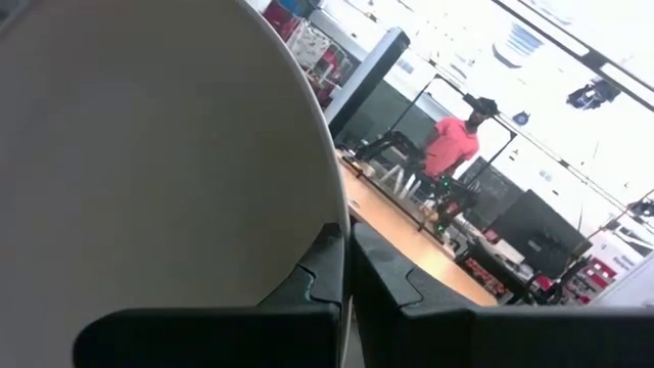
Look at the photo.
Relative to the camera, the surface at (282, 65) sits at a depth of 12 centimeters.
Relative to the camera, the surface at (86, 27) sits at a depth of 14 centimeters.
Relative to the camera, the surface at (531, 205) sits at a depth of 248 centimeters.
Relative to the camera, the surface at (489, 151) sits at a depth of 294 centimeters.
